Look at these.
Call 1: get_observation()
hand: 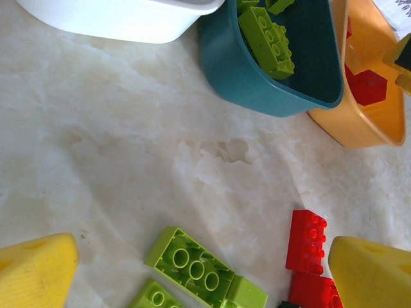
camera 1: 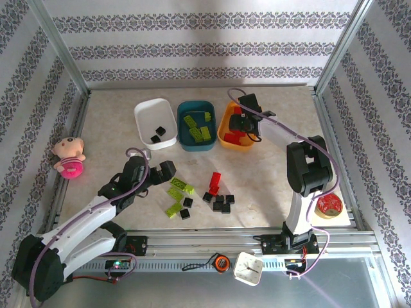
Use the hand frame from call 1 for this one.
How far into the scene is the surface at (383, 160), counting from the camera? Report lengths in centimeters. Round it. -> Approx. 45 cm
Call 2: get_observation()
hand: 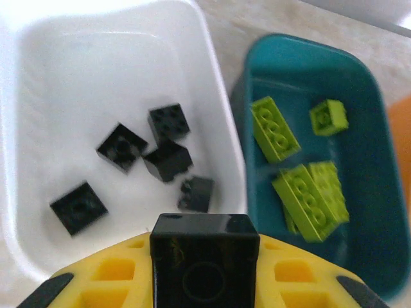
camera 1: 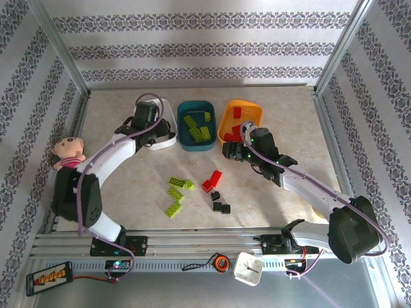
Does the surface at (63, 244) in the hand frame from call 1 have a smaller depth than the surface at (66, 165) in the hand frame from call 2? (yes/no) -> Yes
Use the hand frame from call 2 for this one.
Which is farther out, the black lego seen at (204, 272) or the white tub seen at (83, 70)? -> The white tub
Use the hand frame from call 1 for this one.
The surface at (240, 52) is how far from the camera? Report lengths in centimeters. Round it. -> Approx. 19 cm
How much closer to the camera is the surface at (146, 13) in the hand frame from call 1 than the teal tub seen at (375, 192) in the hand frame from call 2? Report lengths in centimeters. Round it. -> 9 cm
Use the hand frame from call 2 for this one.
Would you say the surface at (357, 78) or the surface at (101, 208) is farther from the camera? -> The surface at (357, 78)
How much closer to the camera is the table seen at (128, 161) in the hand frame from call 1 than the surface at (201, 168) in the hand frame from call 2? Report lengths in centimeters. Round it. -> 6 cm
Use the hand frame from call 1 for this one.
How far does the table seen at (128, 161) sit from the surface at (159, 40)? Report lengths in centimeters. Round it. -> Approx. 11 cm
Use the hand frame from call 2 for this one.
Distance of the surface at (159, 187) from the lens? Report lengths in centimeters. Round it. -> Approx. 24 cm
